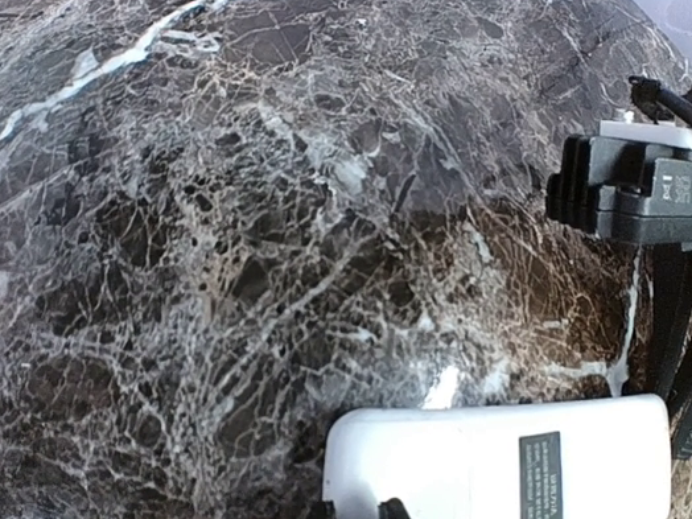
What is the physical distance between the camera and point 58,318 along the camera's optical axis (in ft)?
0.320

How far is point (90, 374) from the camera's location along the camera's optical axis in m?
0.096

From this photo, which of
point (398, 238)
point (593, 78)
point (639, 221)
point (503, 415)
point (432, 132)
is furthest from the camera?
point (593, 78)

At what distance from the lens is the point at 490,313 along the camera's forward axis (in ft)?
0.471

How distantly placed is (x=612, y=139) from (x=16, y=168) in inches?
6.12

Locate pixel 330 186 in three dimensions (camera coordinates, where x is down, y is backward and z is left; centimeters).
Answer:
(-2.2, -13.8, 0.5)

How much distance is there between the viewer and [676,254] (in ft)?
0.452

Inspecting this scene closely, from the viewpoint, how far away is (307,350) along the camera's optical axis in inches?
4.65

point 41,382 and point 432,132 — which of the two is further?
point 432,132

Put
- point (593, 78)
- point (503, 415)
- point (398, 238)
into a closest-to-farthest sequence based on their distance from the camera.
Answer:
point (503, 415) → point (398, 238) → point (593, 78)

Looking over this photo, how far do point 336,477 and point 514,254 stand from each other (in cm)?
10.2

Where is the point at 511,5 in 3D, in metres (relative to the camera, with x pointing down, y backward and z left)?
(-0.150, -0.226, -0.097)

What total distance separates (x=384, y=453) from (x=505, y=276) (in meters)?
0.081

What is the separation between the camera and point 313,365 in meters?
0.117

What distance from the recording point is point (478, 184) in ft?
0.529

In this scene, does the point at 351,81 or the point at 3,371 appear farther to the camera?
the point at 351,81

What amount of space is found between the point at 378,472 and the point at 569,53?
255mm

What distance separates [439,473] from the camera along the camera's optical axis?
0.100m

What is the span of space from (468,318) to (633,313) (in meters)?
0.096

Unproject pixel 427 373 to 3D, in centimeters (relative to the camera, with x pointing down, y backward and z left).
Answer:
(3.3, -12.8, -2.4)

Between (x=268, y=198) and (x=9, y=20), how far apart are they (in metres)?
0.121

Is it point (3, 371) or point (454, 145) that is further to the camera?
point (454, 145)

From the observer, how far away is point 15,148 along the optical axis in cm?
10.6
